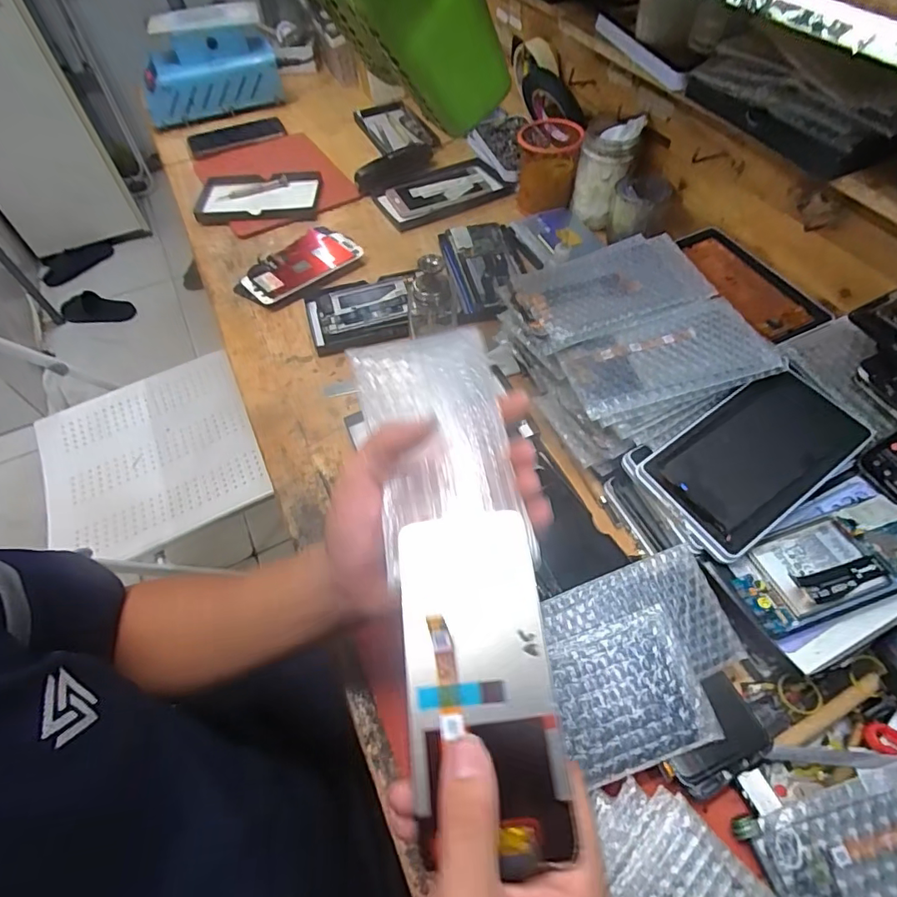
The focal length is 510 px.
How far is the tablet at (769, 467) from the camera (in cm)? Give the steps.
Endpoints: (683, 516), (823, 395)
Real span ≈ 15.5 cm
Span in pixels = √((823 − 683)² + (516 − 395)²) = 185 px
Distance = focal length × real span / span in pixels = 510 × 15.5 / 185 = 42.7 cm
